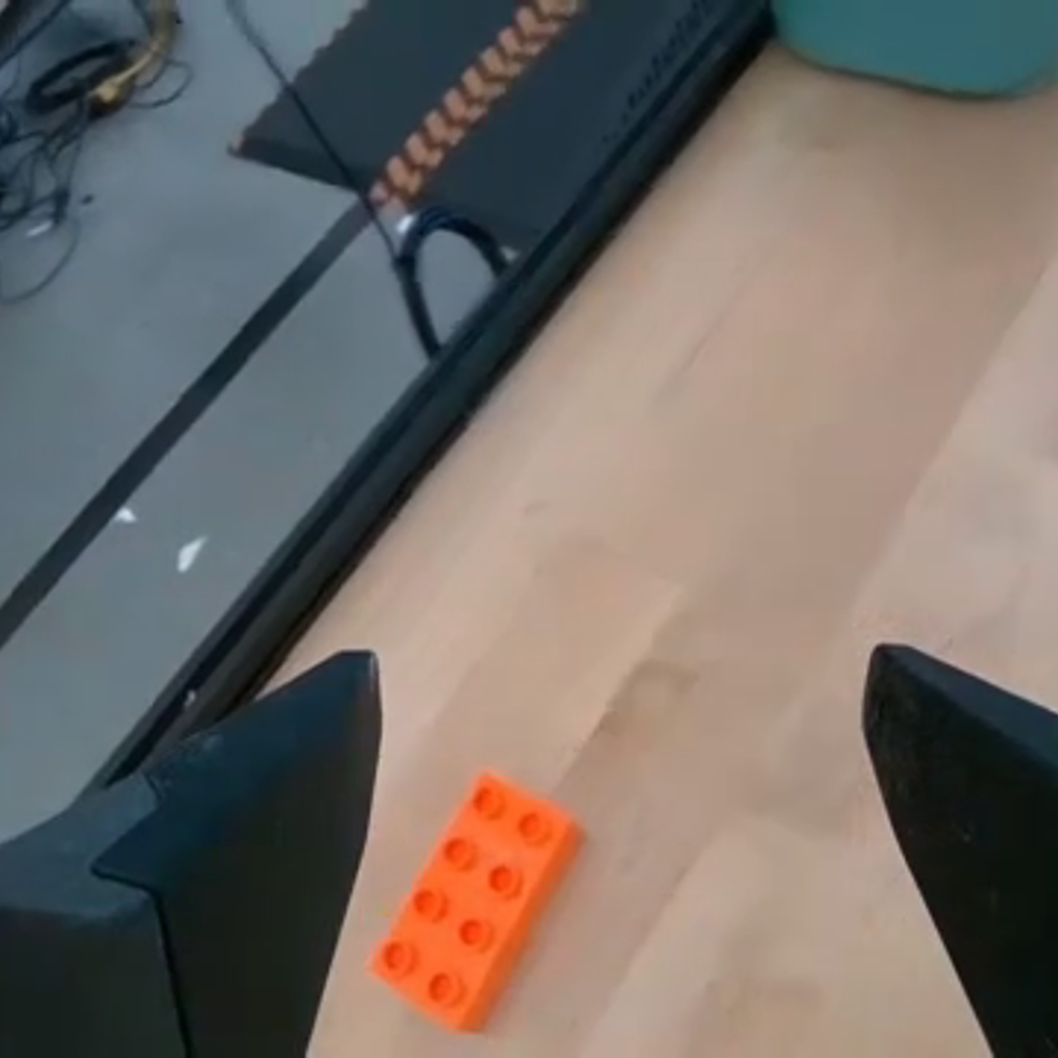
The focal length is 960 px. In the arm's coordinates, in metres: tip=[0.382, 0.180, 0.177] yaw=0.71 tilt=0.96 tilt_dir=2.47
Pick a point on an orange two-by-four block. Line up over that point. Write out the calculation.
Orange two-by-four block: pixel (506, 847)
Going straight down, the gripper lands at: (748, 964)
Gap right in the image ~ -0.061 m
Gap up in the image ~ 0.030 m
Image right, in the arm's axes = (cos(yaw), sin(yaw)) = (cos(0.71), sin(0.71)) = (0.758, 0.652)
Image up, in the arm's axes = (-sin(yaw), cos(yaw)) = (-0.652, 0.758)
Move = gap right * image right + gap up * image up = -0.061 * (0.758, 0.652) + 0.030 * (-0.652, 0.758) = (-0.066, -0.017) m
Target = tip + move = (0.382, 0.180) + (-0.066, -0.017) = (0.316, 0.163) m
Distance to move = sqrt((-0.066)**2 + (-0.017)**2) = 0.068 m
Lined up before the move (within 0.02 m)? 0.068 >= 0.02, so no
